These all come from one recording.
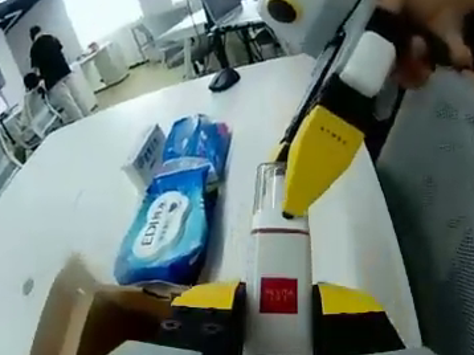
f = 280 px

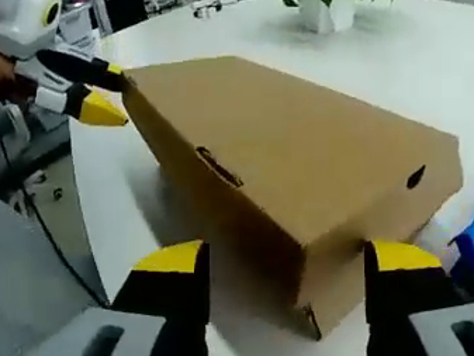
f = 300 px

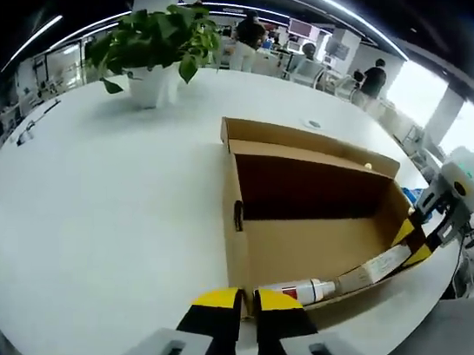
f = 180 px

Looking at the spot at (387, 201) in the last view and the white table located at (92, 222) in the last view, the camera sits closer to the white table located at (92, 222) in the last view.
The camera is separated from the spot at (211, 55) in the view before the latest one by 66.7 centimetres.
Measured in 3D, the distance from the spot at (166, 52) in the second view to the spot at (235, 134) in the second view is 73.4 centimetres.
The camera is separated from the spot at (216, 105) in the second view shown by 19.9 centimetres.
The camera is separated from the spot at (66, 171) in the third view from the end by 66.2 centimetres.
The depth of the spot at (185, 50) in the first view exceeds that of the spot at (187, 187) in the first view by 172.7 centimetres.
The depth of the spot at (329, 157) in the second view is 14.0 centimetres.
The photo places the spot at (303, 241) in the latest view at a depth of 20.8 centimetres.
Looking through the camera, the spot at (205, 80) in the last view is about 67.3 centimetres away.
